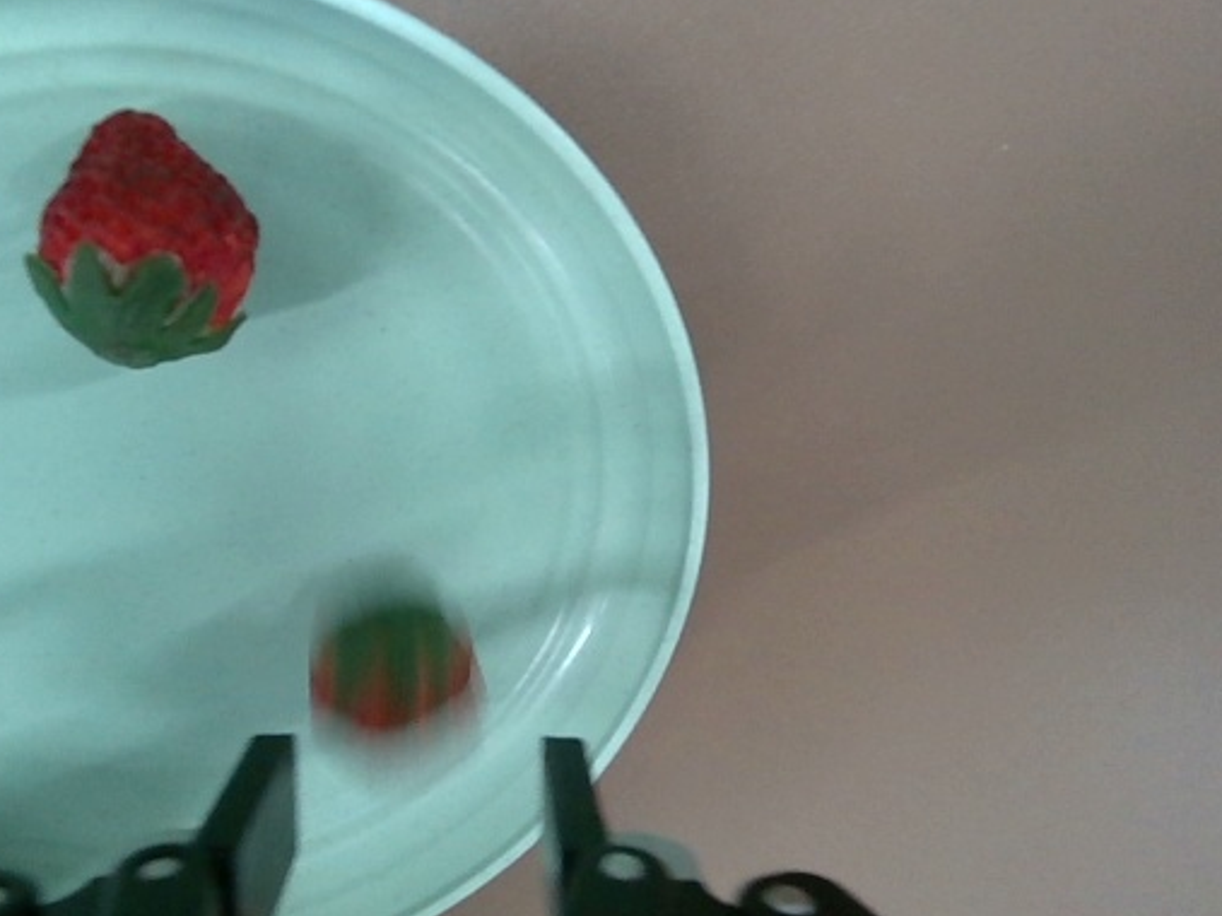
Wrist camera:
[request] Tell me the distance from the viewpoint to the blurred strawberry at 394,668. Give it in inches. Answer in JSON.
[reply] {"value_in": 7.2}
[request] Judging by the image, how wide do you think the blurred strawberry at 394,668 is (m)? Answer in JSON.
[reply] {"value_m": 0.032}
